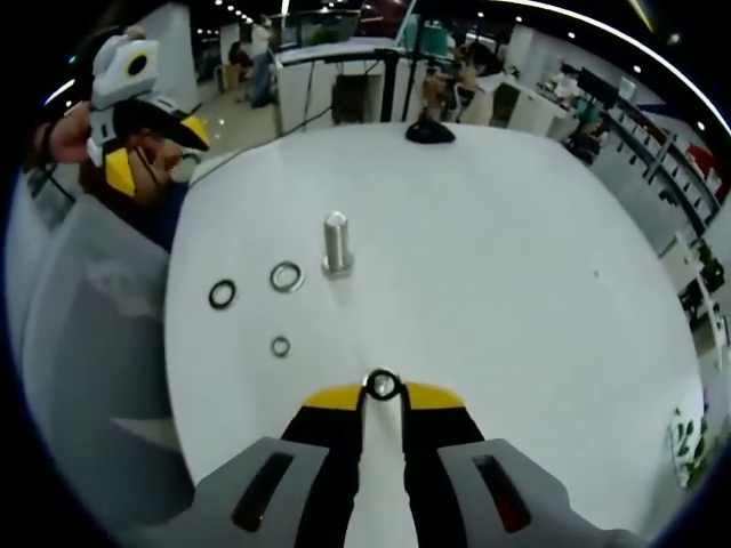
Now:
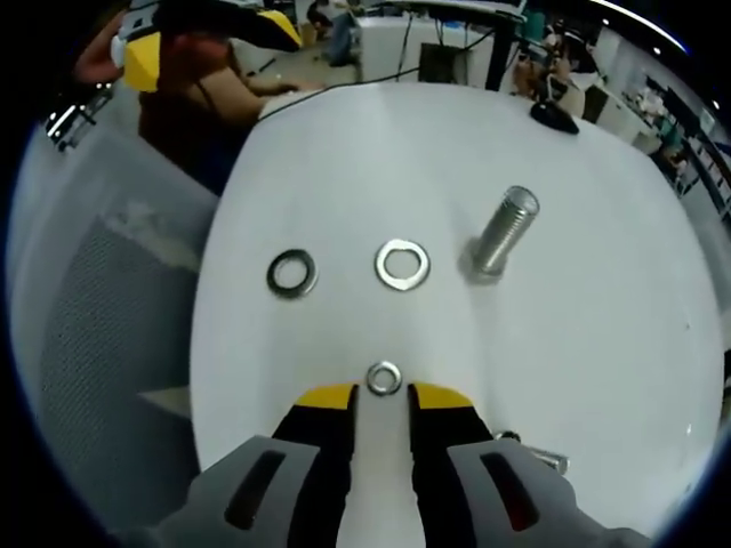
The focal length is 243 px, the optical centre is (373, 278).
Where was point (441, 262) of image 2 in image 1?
[313, 270]
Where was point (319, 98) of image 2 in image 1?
[234, 161]
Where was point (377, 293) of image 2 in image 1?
[274, 297]
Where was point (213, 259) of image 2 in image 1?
[172, 295]
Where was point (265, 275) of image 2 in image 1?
[207, 299]
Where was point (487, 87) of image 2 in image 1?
[381, 115]
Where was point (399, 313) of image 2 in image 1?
[288, 306]
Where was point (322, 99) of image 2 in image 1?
[236, 161]
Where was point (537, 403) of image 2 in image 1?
[400, 353]
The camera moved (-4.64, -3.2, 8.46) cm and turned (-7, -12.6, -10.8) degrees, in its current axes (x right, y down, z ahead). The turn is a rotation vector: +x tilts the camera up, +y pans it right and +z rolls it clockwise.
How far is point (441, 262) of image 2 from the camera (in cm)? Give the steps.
In image 1: (313, 270)
Lens distortion: small
With the camera's turn undone = (313, 270) rotated by (7, 12.6, 10.8) degrees = (372, 235)
Parallax in x = 372 − 441 = -69 px
Pixels from centre = 372 − 373 = -1 px
Depth = (focal length × move right − pixels from centre × move ahead) / parallax = (243 × (-4.64) − (-1) × 8.46) / (-69) = (-1127.52 − (-8.46)) / (-69) = -1119.06 / (-69) = 16.2 cm
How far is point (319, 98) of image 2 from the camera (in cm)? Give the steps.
In image 1: (234, 161)
Lens distortion: too large to triangulate
Depth ≈ 27.7 cm
